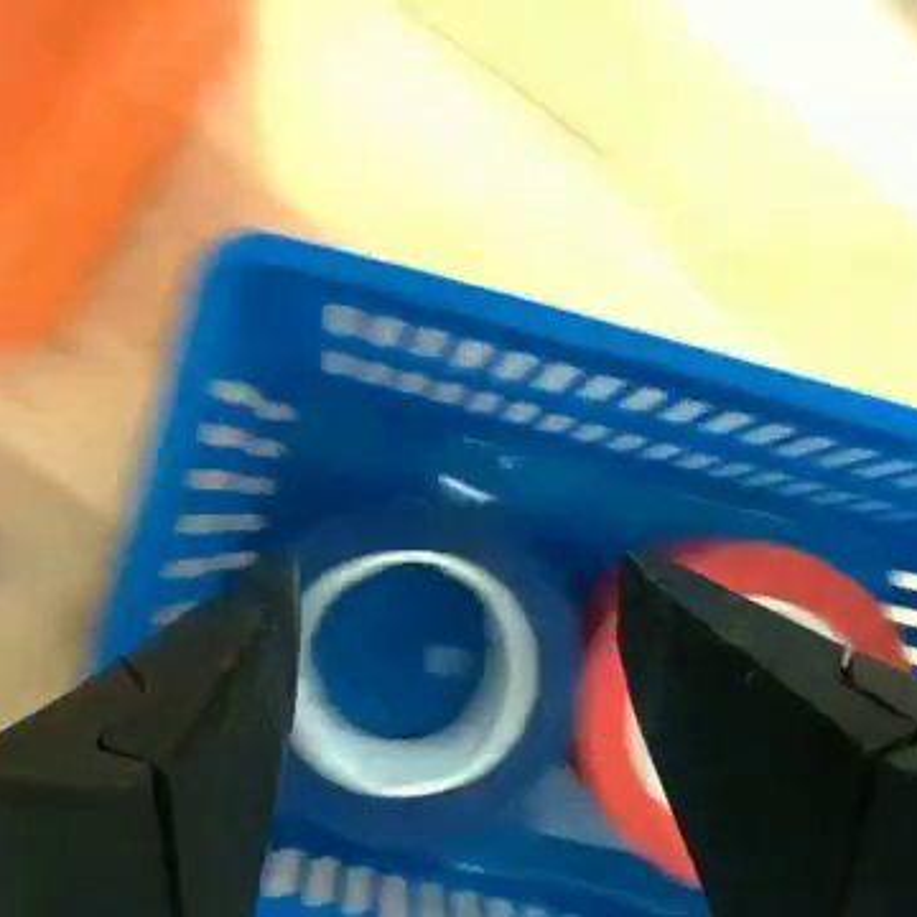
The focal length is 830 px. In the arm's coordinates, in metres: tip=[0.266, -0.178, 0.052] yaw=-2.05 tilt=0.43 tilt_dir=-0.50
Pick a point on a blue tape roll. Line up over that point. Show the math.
Blue tape roll: at (416, 668)
Going straight down, the gripper lands at: (455, 576)
Offset right in the picture ~ -0.007 m
Offset up in the picture ~ -0.021 m
Picture right, in the arm's axes = (cos(yaw), sin(yaw)) = (cos(-2.05), sin(-2.05)) = (-0.461, -0.887)
Picture up, in the arm's axes = (-sin(yaw), cos(yaw)) = (0.887, -0.461)
Move = offset right * picture right + offset up * picture up = -0.007 * (-0.461, -0.887) + (-0.021) * (0.887, -0.461) = (-0.015, 0.016) m
Target = tip + move = (0.266, -0.178) + (-0.015, 0.016) = (0.251, -0.162) m
Distance to move = sqrt((-0.015)**2 + 0.016**2) = 0.022 m
Lined up already (within 0.02 m)? 0.022 >= 0.02, so no
